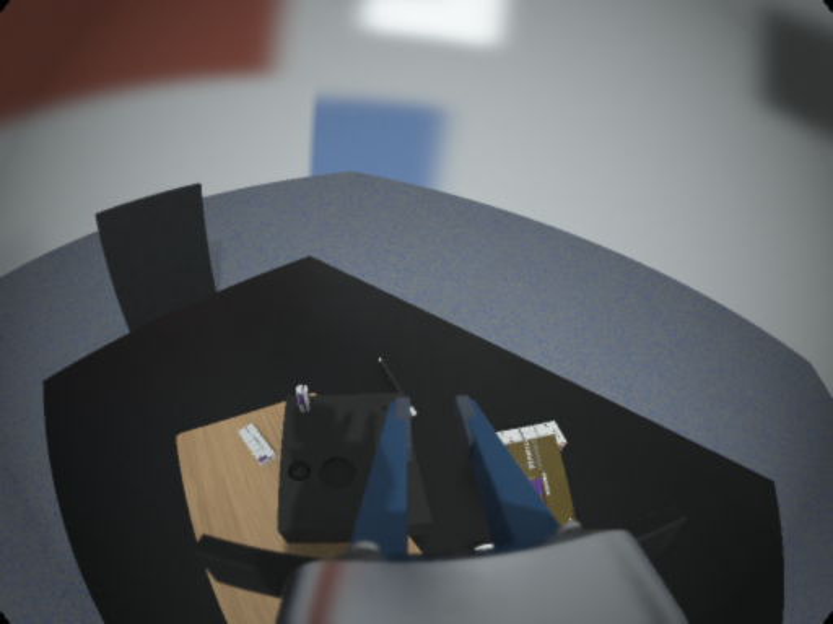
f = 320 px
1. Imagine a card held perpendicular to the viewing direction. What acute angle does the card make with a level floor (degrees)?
57
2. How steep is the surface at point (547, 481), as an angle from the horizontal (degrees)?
22
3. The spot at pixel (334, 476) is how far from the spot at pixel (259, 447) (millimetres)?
109
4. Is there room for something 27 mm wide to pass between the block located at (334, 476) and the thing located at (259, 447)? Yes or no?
No.
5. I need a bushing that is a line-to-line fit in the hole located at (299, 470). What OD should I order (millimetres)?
25
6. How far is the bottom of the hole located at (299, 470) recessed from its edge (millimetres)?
18
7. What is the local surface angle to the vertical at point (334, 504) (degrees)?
90
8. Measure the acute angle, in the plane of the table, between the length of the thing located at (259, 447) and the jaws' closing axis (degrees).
42
